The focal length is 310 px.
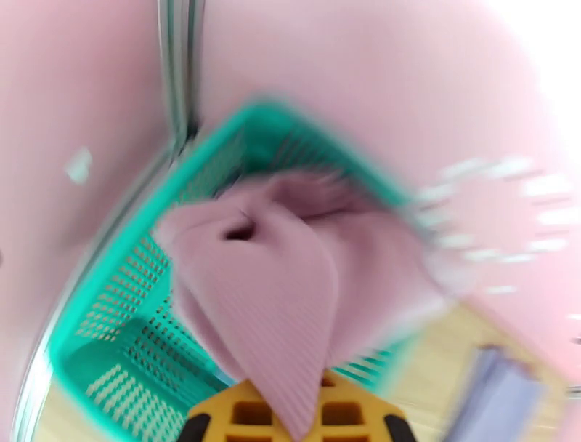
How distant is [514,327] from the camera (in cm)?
41.6

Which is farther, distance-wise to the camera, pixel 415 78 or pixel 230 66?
pixel 230 66

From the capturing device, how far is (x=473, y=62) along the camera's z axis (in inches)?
6.51

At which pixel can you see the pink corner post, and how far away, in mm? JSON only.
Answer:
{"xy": [177, 73], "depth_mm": 287}

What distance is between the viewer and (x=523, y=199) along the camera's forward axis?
0.232 m

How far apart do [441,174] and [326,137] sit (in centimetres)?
12.5

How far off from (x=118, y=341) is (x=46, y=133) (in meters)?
0.227

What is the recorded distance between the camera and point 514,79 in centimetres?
15.3

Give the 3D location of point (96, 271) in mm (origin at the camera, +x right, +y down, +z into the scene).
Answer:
(-165, 37, 212)

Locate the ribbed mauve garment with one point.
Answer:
(269, 291)

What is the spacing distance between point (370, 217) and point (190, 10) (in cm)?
27.7

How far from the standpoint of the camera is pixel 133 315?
0.951ft

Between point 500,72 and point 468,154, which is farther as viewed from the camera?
point 468,154

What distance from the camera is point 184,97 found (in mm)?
325

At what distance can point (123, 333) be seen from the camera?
27.9 cm

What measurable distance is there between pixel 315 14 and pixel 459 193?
0.719 feet

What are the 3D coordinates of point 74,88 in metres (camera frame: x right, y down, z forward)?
(-0.182, -0.115, 0.179)

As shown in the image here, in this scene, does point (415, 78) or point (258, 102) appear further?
point (258, 102)

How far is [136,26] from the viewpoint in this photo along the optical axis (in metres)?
0.195
